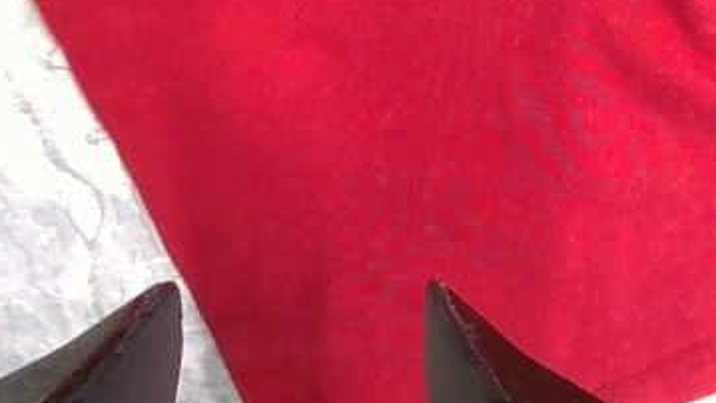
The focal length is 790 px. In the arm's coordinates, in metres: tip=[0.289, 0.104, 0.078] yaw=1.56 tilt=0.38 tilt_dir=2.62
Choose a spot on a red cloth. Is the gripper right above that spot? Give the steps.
Red cloth: pixel (553, 20)
Going straight down, the gripper lands at: (261, 147)
Error right in the image ≈ 0.077 m
Error up in the image ≈ 0.030 m
Image right, in the arm's axes = (cos(yaw), sin(yaw)) = (cos(1.56), sin(1.56)) = (0.011, 1.000)
Image up, in the arm's axes = (-sin(yaw), cos(yaw)) = (-1.000, 0.011)
Move = error right × image right + error up × image up = 0.077 × (0.011, 1.000) + 0.030 × (-1.000, 0.011) = (-0.029, 0.077) m
Target = tip + move = (0.289, 0.104) + (-0.029, 0.077) = (0.260, 0.181) m
Length of the move = √((-0.029)² + 0.077²) = 0.082 m
Lined up (within 0.02 m)? 0.082 ≥ 0.02, so no
